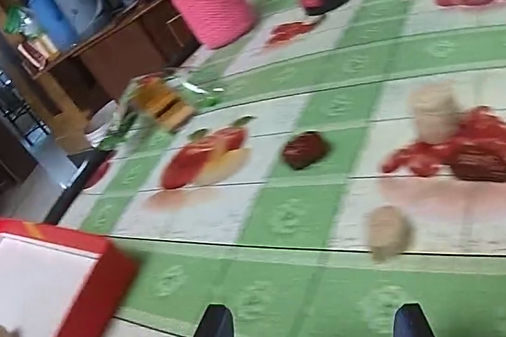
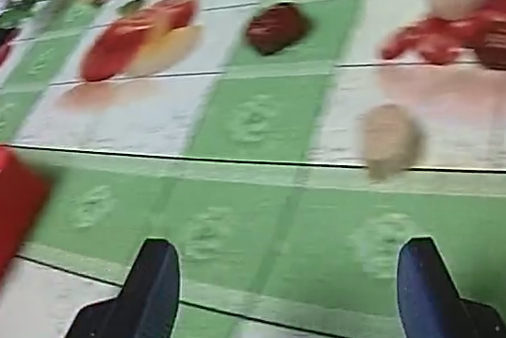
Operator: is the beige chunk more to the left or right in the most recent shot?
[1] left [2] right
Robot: 2
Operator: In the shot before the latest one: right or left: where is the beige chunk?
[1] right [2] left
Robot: 1
